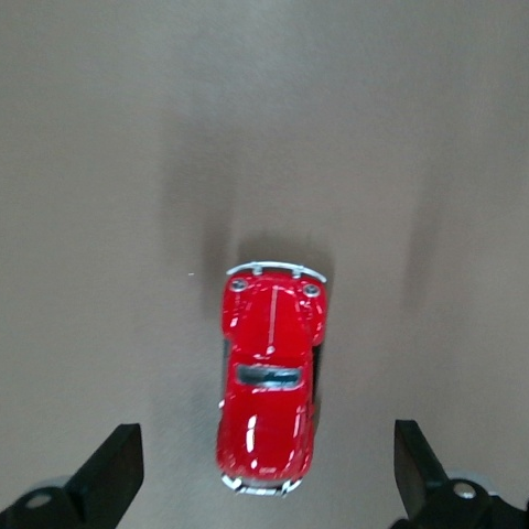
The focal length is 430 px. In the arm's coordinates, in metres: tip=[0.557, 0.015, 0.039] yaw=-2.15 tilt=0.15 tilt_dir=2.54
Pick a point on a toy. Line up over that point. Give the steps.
Toy: pixel (268, 375)
Going straight down, the gripper lands at: (273, 408)
Error right in the image ≈ -0.001 m
Error up in the image ≈ 0.015 m
Image right, in the arm's axes = (cos(yaw), sin(yaw)) = (cos(-2.15), sin(-2.15)) = (-0.547, -0.837)
Image up, in the arm's axes = (-sin(yaw), cos(yaw)) = (0.837, -0.547)
Move = error right × image right + error up × image up = -0.001 × (-0.547, -0.837) + 0.015 × (0.837, -0.547) = (0.013, -0.007) m
Goal = tip + move = (0.557, 0.015) + (0.013, -0.007) = (0.570, 0.008) m
Length of the move = √(0.013² + (-0.007)²) = 0.015 m
Lined up to begin with (within 0.02 m)? 0.015 < 0.02, so yes
